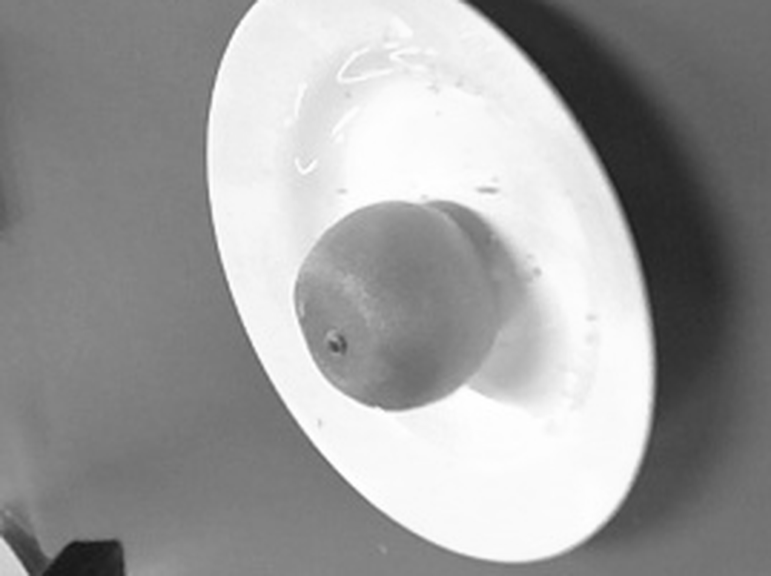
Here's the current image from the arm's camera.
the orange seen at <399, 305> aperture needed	7.8 cm
